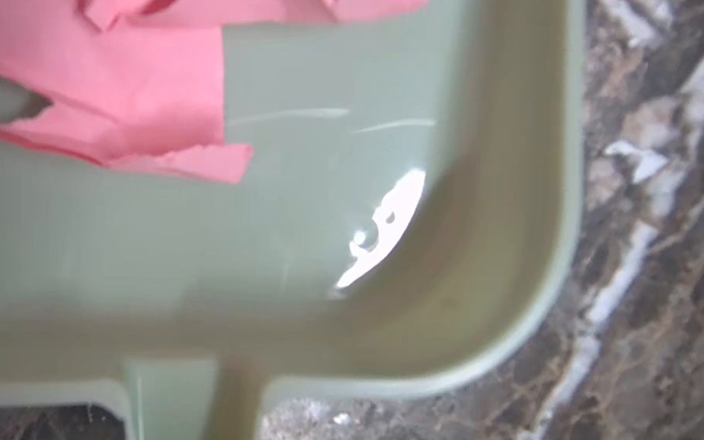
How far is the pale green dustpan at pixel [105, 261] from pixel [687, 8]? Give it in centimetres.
13.3
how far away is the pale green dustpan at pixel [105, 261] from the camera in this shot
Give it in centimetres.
8.3
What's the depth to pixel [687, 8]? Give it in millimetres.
139
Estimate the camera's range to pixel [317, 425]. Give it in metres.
0.135
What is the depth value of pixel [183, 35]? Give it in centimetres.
8.7
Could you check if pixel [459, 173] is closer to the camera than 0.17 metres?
yes
